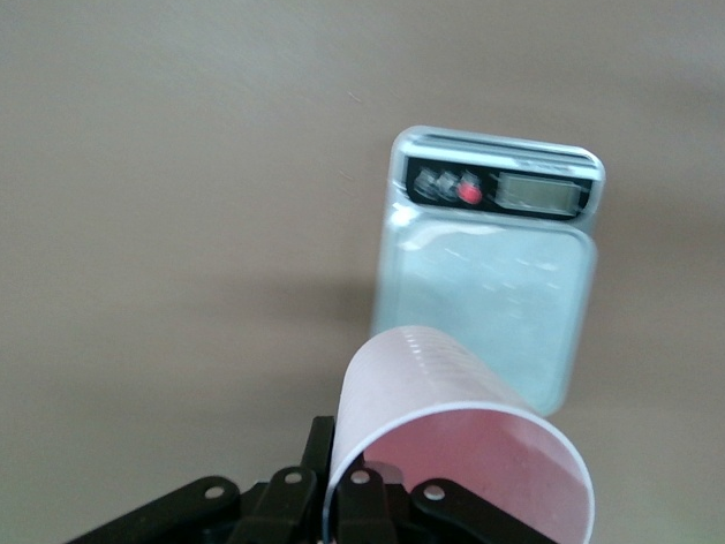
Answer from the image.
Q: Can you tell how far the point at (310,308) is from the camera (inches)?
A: Roughly 13.3 inches from the viewpoint.
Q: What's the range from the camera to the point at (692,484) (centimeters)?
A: That's 40.4 centimeters.
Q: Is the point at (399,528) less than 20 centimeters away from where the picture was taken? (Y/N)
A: Y
